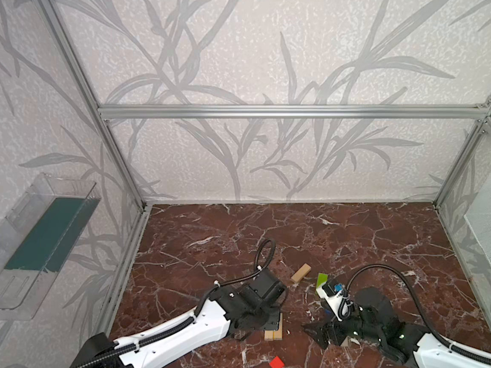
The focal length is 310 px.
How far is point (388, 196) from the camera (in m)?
1.283
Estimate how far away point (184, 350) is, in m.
0.503
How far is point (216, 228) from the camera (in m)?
1.157
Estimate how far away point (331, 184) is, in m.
1.225
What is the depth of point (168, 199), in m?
1.277
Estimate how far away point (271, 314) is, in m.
0.738
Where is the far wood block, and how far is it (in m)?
(302, 271), 1.028 m
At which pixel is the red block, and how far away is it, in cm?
(277, 363), 84.7 cm
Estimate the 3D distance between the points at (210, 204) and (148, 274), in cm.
36.1
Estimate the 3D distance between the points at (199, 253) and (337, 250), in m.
0.482
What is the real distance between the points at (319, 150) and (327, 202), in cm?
22.3
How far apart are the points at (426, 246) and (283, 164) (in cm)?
59.0
